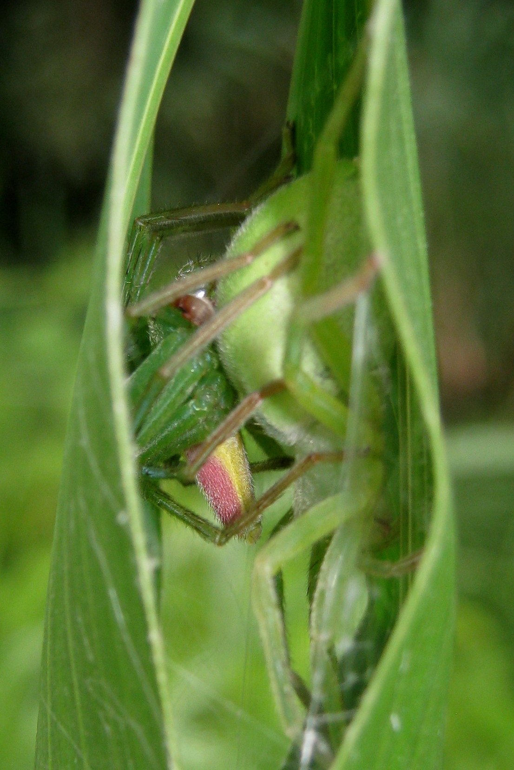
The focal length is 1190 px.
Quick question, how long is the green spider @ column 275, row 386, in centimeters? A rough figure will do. 3 centimeters.
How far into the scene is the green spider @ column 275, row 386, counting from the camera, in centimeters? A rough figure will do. 6 centimeters.
